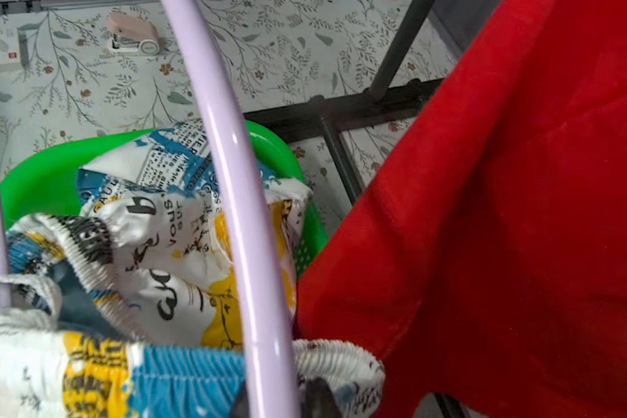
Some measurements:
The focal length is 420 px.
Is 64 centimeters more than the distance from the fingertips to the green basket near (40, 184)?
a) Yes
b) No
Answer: a) Yes
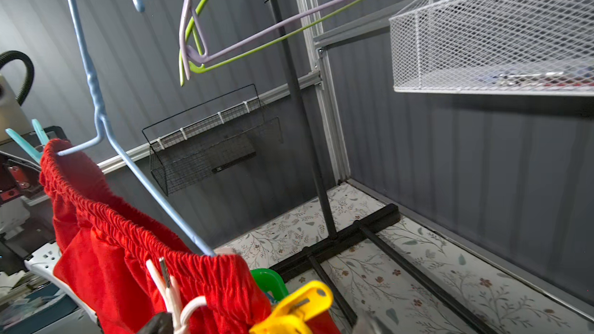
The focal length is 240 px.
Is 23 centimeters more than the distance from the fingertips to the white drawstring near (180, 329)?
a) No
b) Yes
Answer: b) Yes
